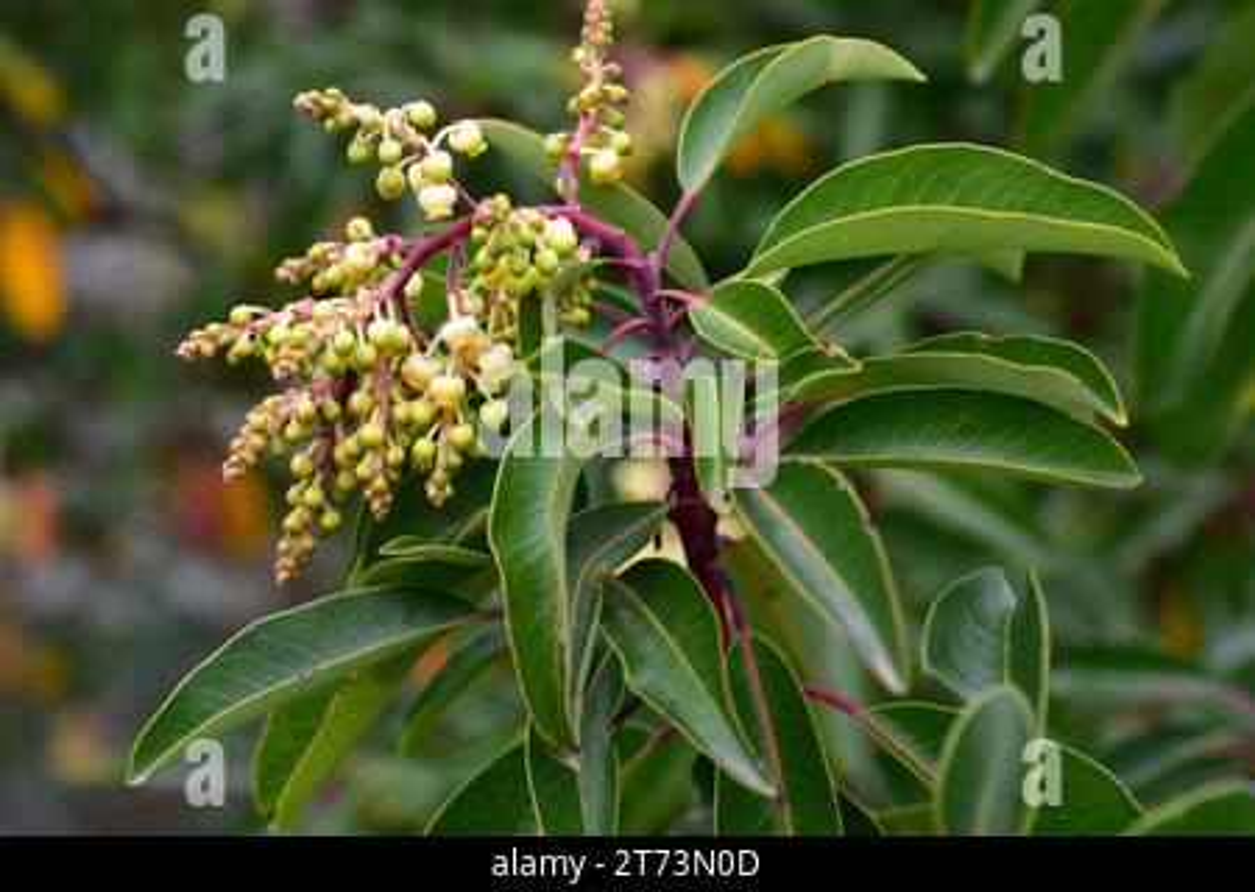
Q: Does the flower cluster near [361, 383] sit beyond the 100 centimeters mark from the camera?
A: nope
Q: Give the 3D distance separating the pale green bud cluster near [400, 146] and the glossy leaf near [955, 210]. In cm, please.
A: approx. 13.5 centimeters
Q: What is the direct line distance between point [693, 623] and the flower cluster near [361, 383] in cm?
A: approx. 9.9 centimeters
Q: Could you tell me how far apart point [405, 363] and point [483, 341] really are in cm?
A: approx. 1.9 centimeters
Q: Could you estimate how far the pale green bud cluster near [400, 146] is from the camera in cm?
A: approx. 66.0 centimeters
